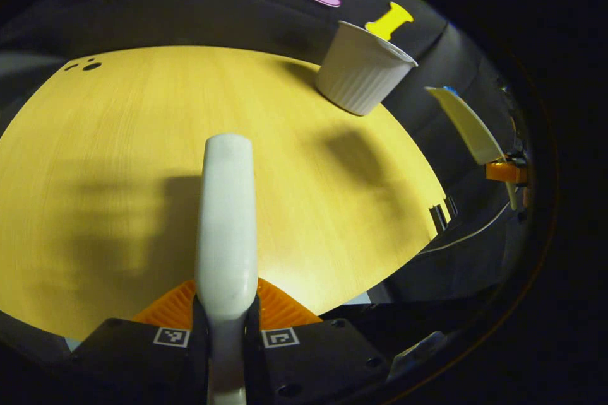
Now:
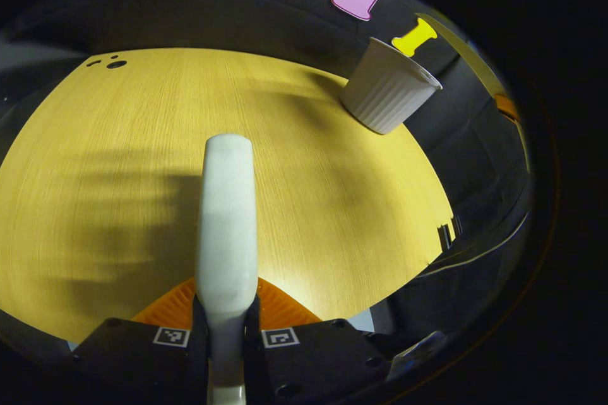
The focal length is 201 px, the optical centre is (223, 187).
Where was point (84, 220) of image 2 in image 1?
[57, 215]
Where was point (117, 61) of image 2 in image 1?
[93, 63]
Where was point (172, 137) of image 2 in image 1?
[141, 130]
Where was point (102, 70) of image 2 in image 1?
[79, 73]
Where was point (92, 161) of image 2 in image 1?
[66, 159]
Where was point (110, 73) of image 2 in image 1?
[86, 75]
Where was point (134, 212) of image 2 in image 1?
[102, 203]
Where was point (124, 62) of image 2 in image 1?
[99, 64]
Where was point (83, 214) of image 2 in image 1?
[57, 209]
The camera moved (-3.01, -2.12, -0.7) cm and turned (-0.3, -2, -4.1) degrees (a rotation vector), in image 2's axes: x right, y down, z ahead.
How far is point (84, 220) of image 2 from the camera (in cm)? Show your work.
Same point in image 1: (57, 215)
Lens distortion: too large to triangulate
Depth ≈ 19.3 cm
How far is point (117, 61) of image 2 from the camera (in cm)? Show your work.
Same point in image 1: (93, 63)
Lens distortion: too large to triangulate
Depth ≈ 40.1 cm
